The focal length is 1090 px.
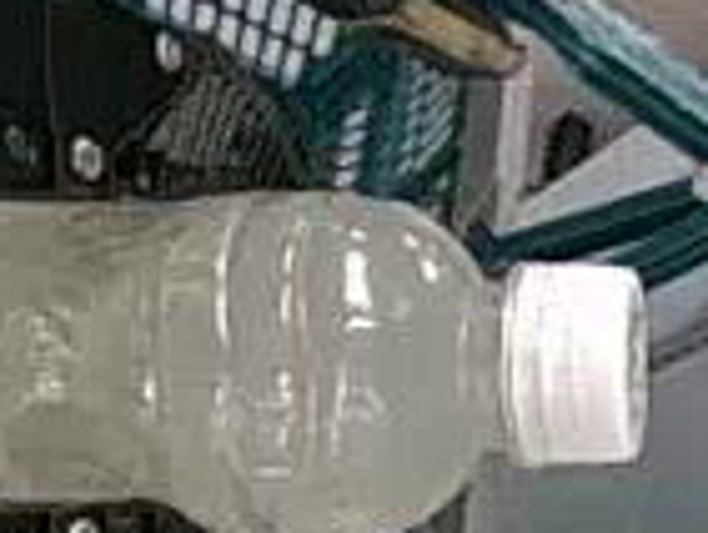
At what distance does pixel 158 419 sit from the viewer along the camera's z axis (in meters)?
0.155

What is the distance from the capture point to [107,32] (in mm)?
160

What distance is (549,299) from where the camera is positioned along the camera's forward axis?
0.526 ft

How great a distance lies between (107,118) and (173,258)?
20 mm

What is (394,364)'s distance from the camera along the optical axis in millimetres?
156

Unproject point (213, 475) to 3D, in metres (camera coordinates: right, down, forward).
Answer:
(-0.018, 0.028, 0.154)

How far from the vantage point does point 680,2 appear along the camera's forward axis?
1.234m

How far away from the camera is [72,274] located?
0.524ft

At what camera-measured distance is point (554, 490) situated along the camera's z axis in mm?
657

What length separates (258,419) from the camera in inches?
6.06

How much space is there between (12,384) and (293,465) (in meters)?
0.038

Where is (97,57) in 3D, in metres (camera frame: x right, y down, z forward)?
(-0.032, -0.027, 0.158)

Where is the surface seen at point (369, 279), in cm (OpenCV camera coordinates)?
(0.3, 0.2, 15.7)

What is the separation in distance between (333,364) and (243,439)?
0.051 ft

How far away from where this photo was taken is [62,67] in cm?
15.1
